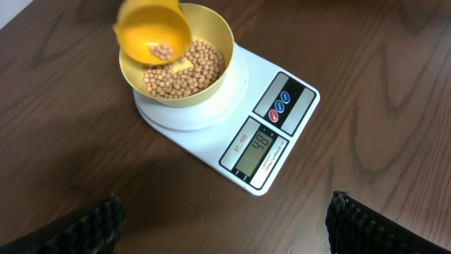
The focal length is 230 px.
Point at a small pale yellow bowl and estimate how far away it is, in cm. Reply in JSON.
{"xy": [210, 28], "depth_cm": 26.2}
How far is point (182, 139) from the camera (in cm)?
26.1
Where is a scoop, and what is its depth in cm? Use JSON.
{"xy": [152, 25], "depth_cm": 22.5}
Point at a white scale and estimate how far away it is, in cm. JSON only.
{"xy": [238, 130], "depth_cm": 26.4}
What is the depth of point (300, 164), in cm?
26.9
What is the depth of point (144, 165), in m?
0.276
